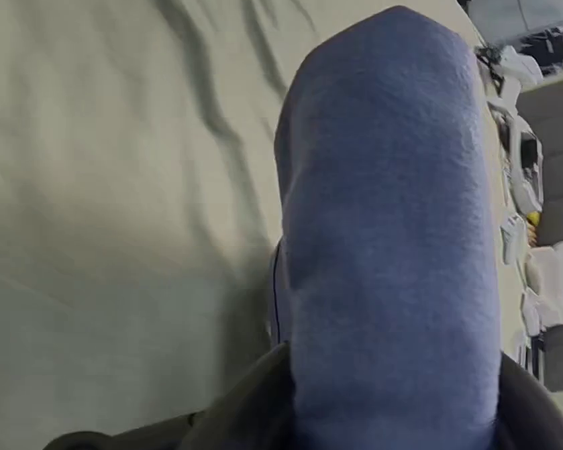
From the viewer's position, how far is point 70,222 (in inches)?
7.52

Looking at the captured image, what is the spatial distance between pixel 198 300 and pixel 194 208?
5.8 cm

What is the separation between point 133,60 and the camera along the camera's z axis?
22.2 centimetres

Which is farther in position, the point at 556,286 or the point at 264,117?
the point at 556,286

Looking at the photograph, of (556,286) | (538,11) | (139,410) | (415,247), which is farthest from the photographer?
(538,11)

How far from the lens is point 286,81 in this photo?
0.322 metres

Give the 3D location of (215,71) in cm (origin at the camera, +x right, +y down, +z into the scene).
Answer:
(-5.4, -11.1, 26.9)

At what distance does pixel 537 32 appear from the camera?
218.7cm

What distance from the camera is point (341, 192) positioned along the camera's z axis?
0.072 meters

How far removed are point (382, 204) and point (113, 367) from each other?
19.0 cm

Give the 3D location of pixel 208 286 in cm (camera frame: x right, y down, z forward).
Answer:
(-4.8, 4.0, 24.8)

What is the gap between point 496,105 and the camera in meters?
0.906

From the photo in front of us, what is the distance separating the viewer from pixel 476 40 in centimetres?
96.5

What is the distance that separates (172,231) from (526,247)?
1.067 metres

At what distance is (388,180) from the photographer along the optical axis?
68mm

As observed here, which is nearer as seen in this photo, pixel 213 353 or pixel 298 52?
pixel 213 353

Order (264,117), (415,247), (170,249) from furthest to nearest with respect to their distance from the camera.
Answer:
(264,117), (170,249), (415,247)

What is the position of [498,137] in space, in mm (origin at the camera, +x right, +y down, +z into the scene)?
(602, -240, 921)

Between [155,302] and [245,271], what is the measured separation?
7.1 cm

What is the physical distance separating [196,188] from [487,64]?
3.498 ft

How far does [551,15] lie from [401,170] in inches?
130.37

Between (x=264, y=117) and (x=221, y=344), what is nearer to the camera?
(x=221, y=344)

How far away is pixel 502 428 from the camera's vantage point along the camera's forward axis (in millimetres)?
61
